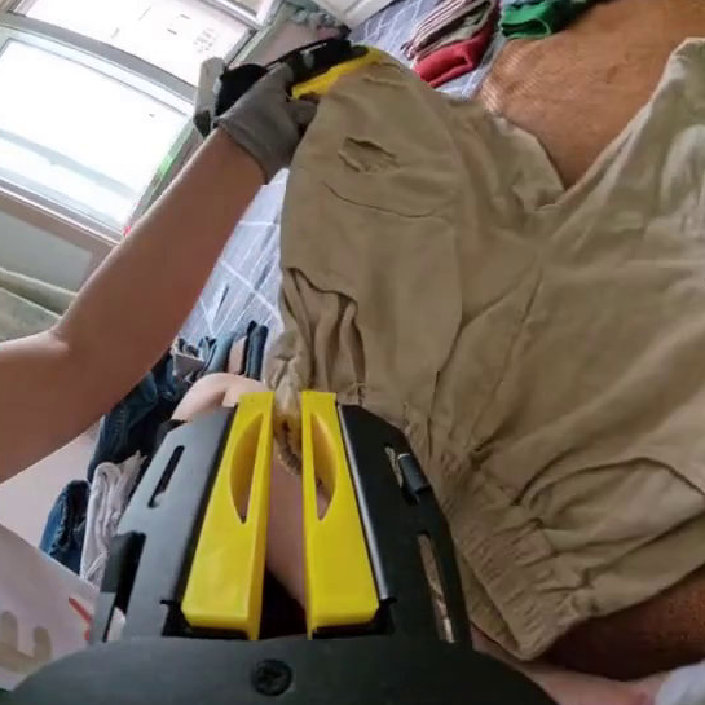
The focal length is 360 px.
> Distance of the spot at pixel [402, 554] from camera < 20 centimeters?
yes
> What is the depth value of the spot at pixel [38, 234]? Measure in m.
1.358
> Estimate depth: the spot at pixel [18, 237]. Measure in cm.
130.4
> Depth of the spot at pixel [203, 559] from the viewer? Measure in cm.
6.0
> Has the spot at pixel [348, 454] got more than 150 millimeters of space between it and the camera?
no
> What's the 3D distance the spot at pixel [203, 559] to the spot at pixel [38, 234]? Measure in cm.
212.6
